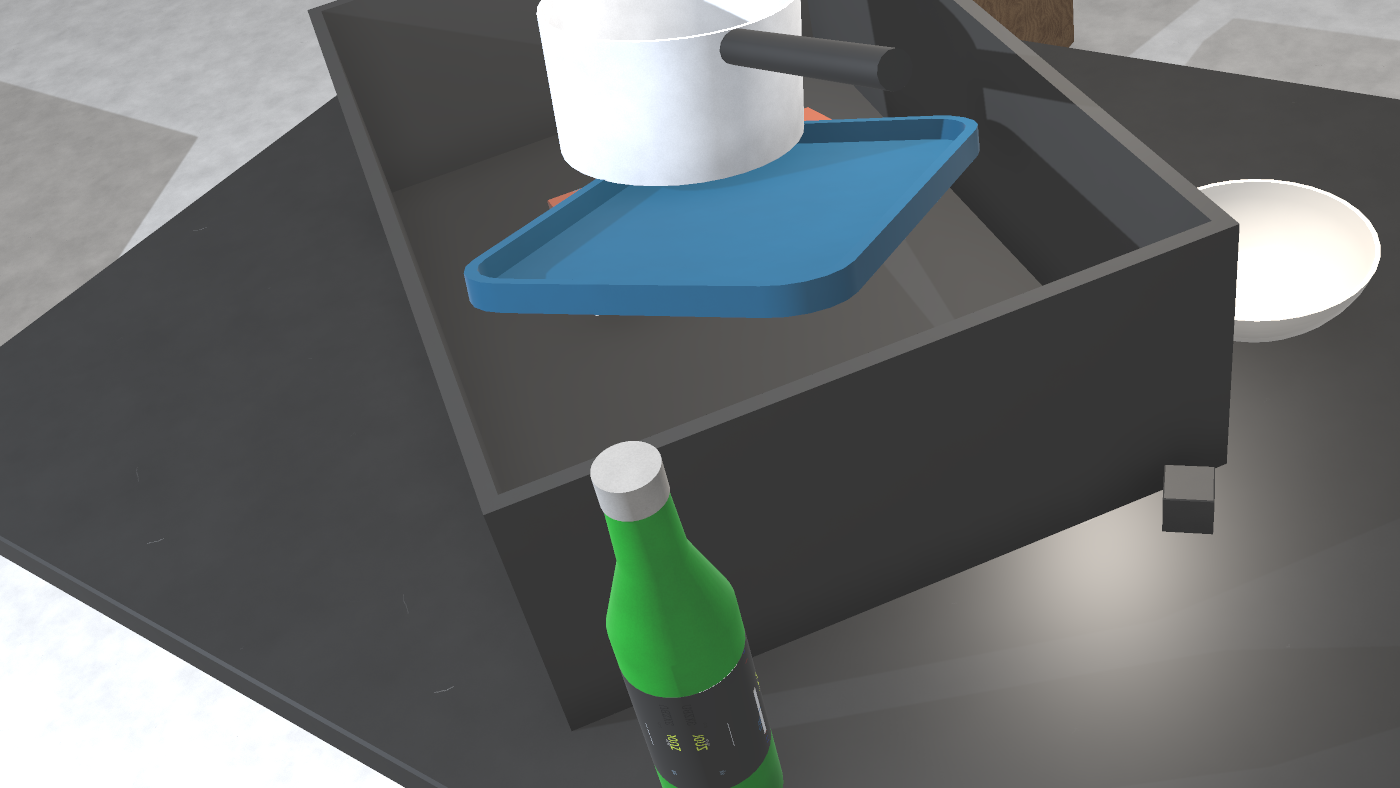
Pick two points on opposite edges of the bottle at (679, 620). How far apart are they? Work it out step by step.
Real size ≈ 5.8 cm
Opposite edges: (610, 640), (737, 605)
Apparent size = sqrt((737 - 610)^2 + (640 - 605)^2) = 132 px
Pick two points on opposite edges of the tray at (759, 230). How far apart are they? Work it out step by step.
Real size ≈ 29.9 cm
Opposite edges: (478, 308), (959, 175)
Apparent size = sqrt((959 - 478)^2 + (308 - 175)^2) = 499 px
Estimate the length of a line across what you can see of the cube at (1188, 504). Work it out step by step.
Real size ≈ 3.6 cm
Opposite edges: (1187, 532), (1190, 466)
Apparent size = sqrt((1190 - 1187)^2 + (532 - 466)^2) = 66 px
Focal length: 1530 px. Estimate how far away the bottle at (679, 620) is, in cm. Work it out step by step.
Distance = focal length * real size / apparent size = 1530 * 5.8 / 132 = 67.2 cm
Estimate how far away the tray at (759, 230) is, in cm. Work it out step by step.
Distance = focal length * real size / apparent size = 1530 * 29.9 / 499 = 91.7 cm
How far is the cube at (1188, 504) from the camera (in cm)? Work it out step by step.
Distance = focal length * real size / apparent size = 1530 * 3.6 / 66 = 83.5 cm
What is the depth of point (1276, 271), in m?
0.980
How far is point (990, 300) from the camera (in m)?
1.015
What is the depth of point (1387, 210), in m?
1.011
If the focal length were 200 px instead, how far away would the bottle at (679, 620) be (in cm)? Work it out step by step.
Distance = focal length * real size / apparent size = 200 * 5.8 / 132 = 8.8 cm
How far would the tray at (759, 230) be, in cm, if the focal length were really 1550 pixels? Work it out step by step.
Distance = focal length * real size / apparent size = 1550 * 29.9 / 499 = 92.9 cm
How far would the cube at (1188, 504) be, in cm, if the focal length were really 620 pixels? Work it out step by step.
Distance = focal length * real size / apparent size = 620 * 3.6 / 66 = 33.8 cm
